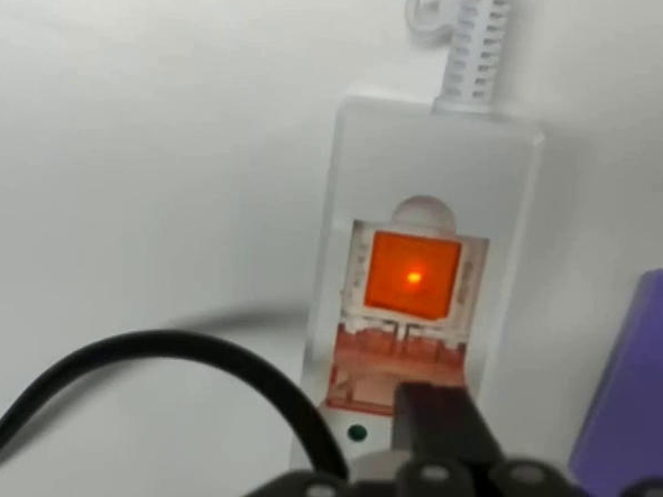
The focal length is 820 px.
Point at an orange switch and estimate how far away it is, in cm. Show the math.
Pixel: (415, 261)
Opposite edges: (369, 268), (454, 282)
Span in the image = sqrt((454 - 369)**2 + (282 - 268)**2) = 86 px
True span ~ 2.1 cm
Depth = focal length * true span / span in the image = 820 * 2.1 / 86 = 20.0 cm
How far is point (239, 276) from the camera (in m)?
0.252
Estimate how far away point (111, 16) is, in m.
0.230
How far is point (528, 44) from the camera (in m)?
0.218
